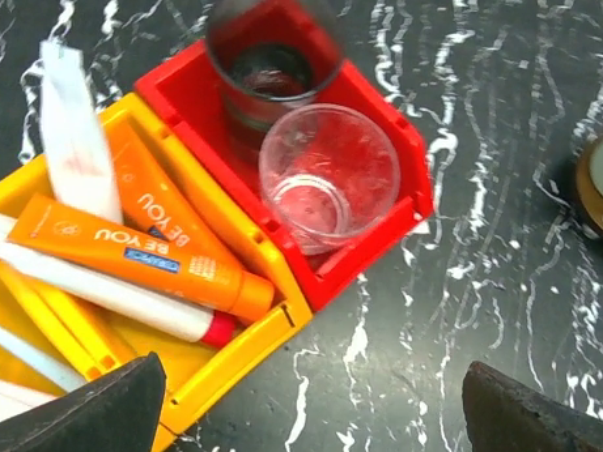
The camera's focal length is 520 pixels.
If arms enter from the left and right edges of the photo and the nearer arm always does the grasp, should the left arm take the yellow bin near (202, 372)?

yes

If you faced the camera, which of your ears, left or right, would be nearer to the yellow bin near (202, 372)?

right

